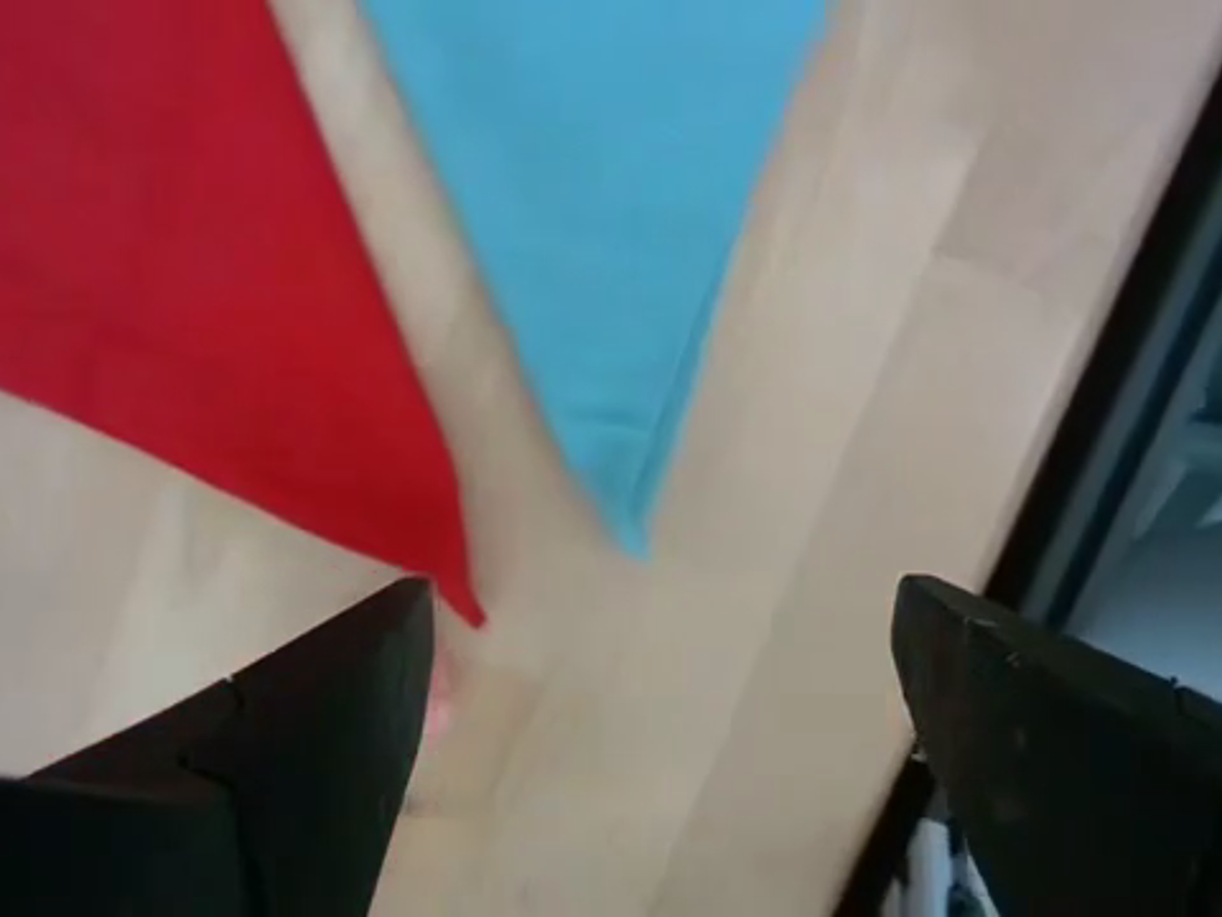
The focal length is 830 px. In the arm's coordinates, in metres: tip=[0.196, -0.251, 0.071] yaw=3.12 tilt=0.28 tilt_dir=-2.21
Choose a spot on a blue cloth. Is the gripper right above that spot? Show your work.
Blue cloth: at (596, 105)
Spot straight below the gripper: (557, 513)
Error right in the image ≈ 0.007 m
Error up in the image ≈ 0.085 m
Image right, in the arm's axes = (cos(yaw), sin(yaw)) = (cos(3.12), sin(3.12)) = (-1.000, 0.022)
Image up, in the arm's axes = (-sin(yaw), cos(yaw)) = (-0.022, -1.000)
Move = error right · image right + error up · image up = 0.007 · (-1.000, 0.022) + 0.085 · (-0.022, -1.000) = (-0.009, -0.085) m
Target = tip + move = (0.196, -0.251) + (-0.009, -0.085) = (0.187, -0.336) m
Length of the move = √((-0.009)² + (-0.085)²) = 0.085 m
Lined up (within 0.02 m)? 0.085 ≥ 0.02, so no
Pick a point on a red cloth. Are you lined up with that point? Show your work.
Red cloth: at (47, 207)
Spot straight below the gripper: (557, 513)
Error right in the image ≈ -0.099 m
Error up in the image ≈ 0.063 m
Image right, in the arm's axes = (cos(yaw), sin(yaw)) = (cos(3.12), sin(3.12)) = (-1.000, 0.022)
Image up, in the arm's axes = (-sin(yaw), cos(yaw)) = (-0.022, -1.000)
Move = error right · image right + error up · image up = -0.099 · (-1.000, 0.022) + 0.063 · (-0.022, -1.000) = (0.098, -0.065) m
Target = tip + move = (0.196, -0.251) + (0.098, -0.065) = (0.294, -0.316) m
Length of the move = √(0.098² + (-0.065)²) = 0.118 m
Lined up (within 0.02 m)? 0.118 ≥ 0.02, so no
